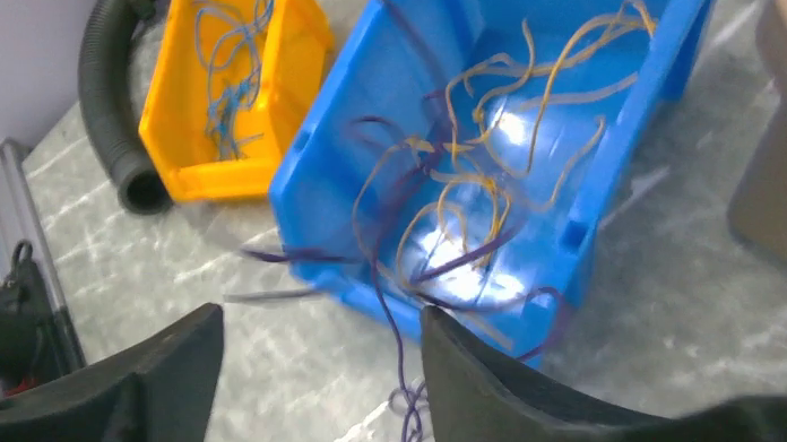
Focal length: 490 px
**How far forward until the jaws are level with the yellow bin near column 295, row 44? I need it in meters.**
0.267

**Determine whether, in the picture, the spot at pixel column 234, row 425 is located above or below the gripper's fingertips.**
below

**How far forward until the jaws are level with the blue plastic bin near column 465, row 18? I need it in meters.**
0.255

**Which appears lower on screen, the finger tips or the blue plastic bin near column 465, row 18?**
the finger tips

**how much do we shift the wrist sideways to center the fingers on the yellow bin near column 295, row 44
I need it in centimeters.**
2.7 left

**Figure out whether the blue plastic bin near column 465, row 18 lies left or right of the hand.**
right

